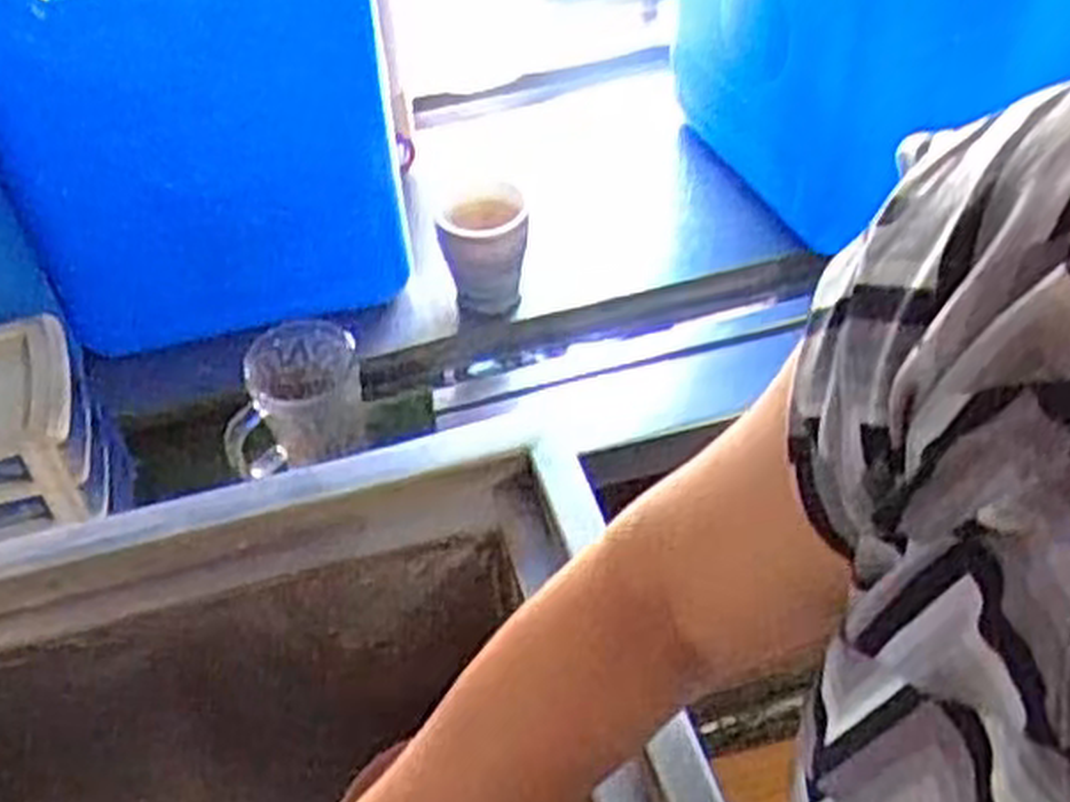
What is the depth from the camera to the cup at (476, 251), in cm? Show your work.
Edges: (484, 184), (484, 318)
Physical size parallel to the image plane ≈ 12.5 cm
Apparent size = 318 - 184 = 134 px
Focal length ≈ 1150 px
Distance = focal length * physical size / apparent size = 1150 * 12.5 / 134 = 107.3 cm
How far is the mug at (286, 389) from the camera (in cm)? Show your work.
Edges: (294, 321), (294, 468)
Physical size parallel to the image plane ≈ 11.9 cm
Apparent size = 468 - 321 = 147 px
Distance = focal length * physical size / apparent size = 1150 * 11.9 / 147 = 93.1 cm
